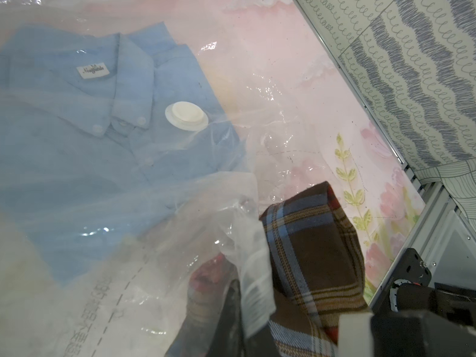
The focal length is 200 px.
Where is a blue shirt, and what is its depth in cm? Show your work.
Position in the image: (72, 150)
Opposite edges: (17, 31), (151, 226)
Apparent span = √((151 - 17)² + (226 - 31)²) = 237 px
Real span ≈ 29.2 cm
Depth = focal length × real span / apparent span = 200 × 29.2 / 237 = 24.6 cm
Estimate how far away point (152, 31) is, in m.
0.325
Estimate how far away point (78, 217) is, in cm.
24.1
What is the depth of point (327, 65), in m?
0.454
